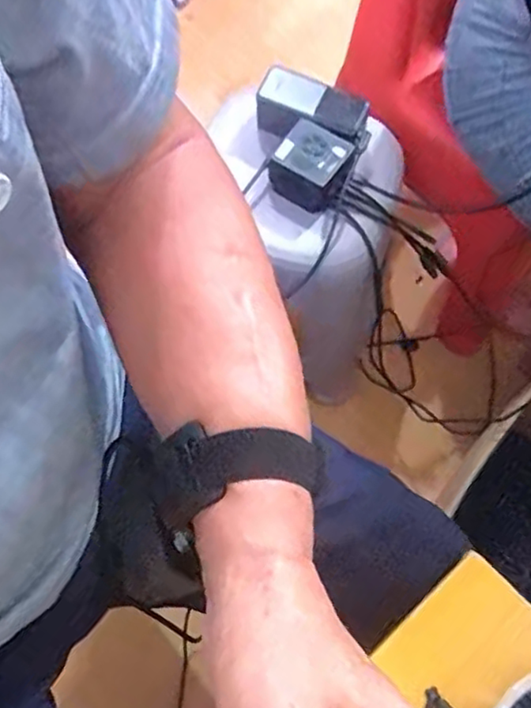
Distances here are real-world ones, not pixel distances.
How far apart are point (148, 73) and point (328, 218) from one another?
0.57 m

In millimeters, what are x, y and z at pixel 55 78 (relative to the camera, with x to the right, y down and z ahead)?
(-74, -94, 252)

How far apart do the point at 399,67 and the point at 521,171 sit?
321 millimetres

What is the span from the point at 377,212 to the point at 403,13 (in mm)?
298

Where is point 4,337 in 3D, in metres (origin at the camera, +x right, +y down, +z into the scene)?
(-0.100, -0.004, 0.252)

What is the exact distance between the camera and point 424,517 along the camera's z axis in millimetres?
463

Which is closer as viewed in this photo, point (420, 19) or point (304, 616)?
point (304, 616)

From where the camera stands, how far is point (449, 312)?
1096 mm

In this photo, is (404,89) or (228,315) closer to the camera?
(228,315)

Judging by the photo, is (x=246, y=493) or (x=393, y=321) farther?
(x=393, y=321)

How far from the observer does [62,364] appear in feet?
0.99

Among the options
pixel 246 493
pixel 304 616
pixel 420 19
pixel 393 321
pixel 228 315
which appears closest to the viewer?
pixel 304 616

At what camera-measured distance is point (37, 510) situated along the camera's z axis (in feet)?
0.99

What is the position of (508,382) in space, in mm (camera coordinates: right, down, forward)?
(403, 54, 1056)

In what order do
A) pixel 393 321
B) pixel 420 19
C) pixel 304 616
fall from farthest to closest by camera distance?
pixel 393 321, pixel 420 19, pixel 304 616

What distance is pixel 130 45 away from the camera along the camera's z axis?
272 millimetres

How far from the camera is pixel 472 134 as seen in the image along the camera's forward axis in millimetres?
816

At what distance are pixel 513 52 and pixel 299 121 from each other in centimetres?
24.7

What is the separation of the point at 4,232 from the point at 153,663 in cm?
77.0

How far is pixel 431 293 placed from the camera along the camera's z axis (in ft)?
3.62

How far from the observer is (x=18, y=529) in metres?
0.29

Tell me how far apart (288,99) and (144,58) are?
64.1 centimetres

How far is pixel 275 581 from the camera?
0.730 feet
